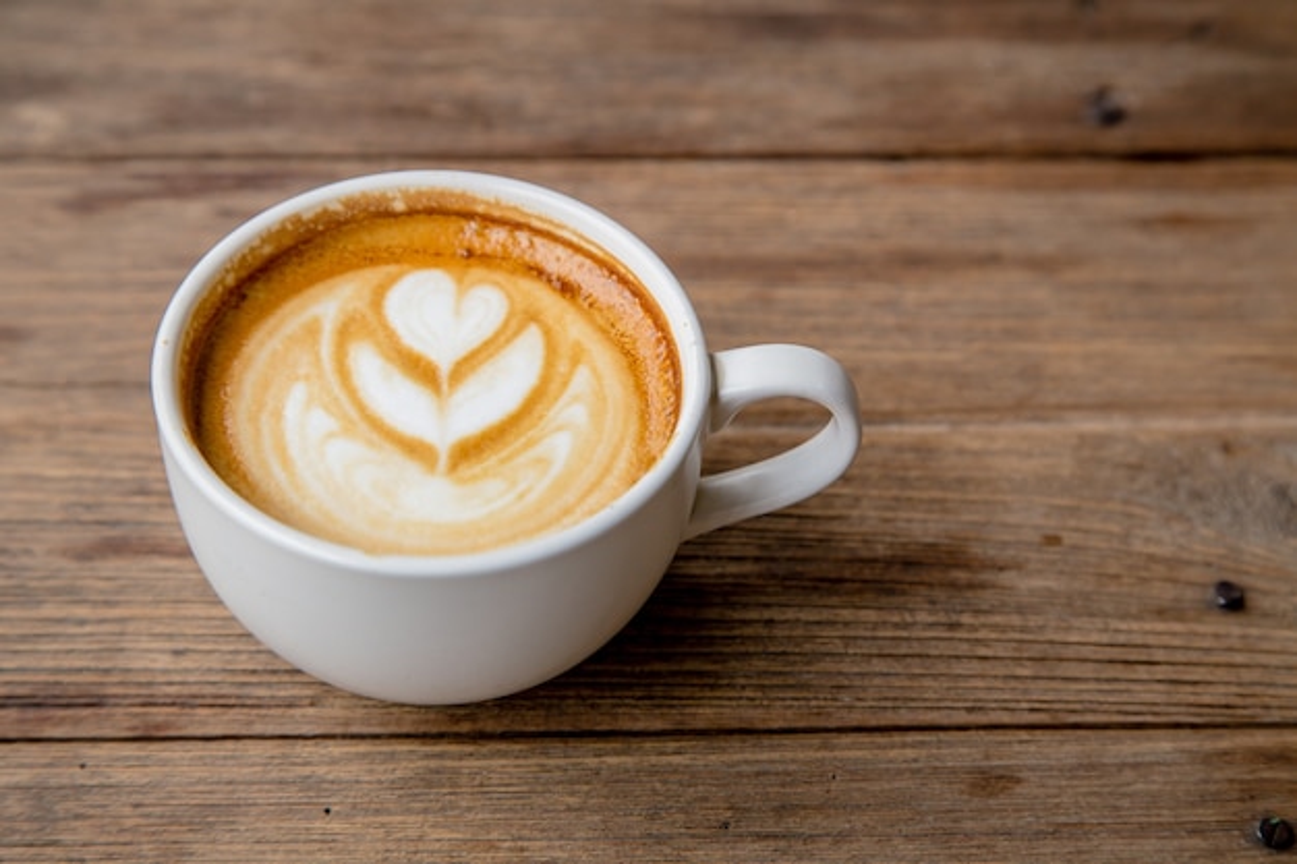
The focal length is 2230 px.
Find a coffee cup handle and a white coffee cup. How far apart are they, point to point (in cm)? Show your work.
Coffee cup handle: at (788, 465), depth ≈ 41.1 cm
White coffee cup: at (512, 583), depth ≈ 36.4 cm
Difference in the image plane ≈ 5.1 cm
Depth difference = 41.1 - 36.4 = 4.7 cm
Straight-line distance = √(difference in the image plane² + depth difference²) = √(5.1² + 4.7²) = 6.9 cm
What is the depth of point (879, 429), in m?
0.47
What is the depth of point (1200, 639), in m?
0.43
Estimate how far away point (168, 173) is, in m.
0.52
